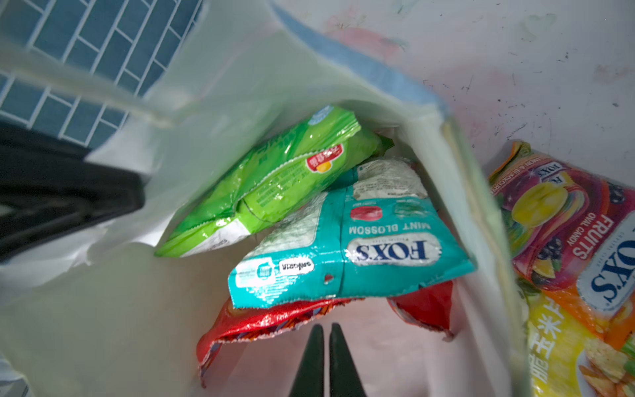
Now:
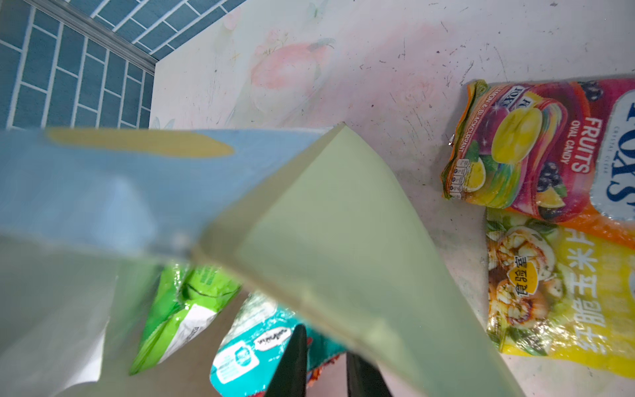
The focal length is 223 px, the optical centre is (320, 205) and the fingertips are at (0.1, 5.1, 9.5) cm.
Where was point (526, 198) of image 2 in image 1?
[525, 259]
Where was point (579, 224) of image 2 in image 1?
[559, 298]
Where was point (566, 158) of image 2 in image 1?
[571, 241]
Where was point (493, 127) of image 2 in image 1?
[522, 189]
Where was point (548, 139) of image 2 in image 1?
[564, 218]
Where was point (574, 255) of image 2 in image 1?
[544, 320]
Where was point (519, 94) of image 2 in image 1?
[555, 171]
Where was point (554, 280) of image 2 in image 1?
[520, 333]
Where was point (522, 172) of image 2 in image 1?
[531, 237]
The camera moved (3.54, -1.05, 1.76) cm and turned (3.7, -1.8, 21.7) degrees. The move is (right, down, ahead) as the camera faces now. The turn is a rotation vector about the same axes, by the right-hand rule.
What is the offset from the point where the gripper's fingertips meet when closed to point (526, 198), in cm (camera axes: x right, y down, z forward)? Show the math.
Same point in image 1: (525, 259)
Lens distortion: small, but non-square pixels can throw off triangulation
Estimated depth ≈ 19.2 cm
Right of the camera = (x - centre x) × depth / focal length = (526 - 320) × 19.2 / 223 = 17.7 cm
Down from the camera = (y - centre y) × depth / focal length = (198 - 205) × 19.2 / 223 = -0.6 cm
Offset = (right, down, depth) - fingertips = (17.7, -0.6, 19.2) - (0.1, 5.1, 9.5) = (17.6, -5.7, 9.7) cm
Is that point where the fingertips would close? no
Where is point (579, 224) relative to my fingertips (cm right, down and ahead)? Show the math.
Same point in image 1: (559, 298)
Lens distortion: small, but non-square pixels can throw off triangulation
Estimated depth ≈ 17.5 cm
Right of the camera ≈ 20.5 cm
Down from the camera ≈ 1.3 cm
Offset = (right, down, depth) - fingertips = (20.5, 1.3, 17.5) - (0.1, 5.1, 9.5) = (20.4, -3.8, 8.0) cm
Is that point where the fingertips would close? no
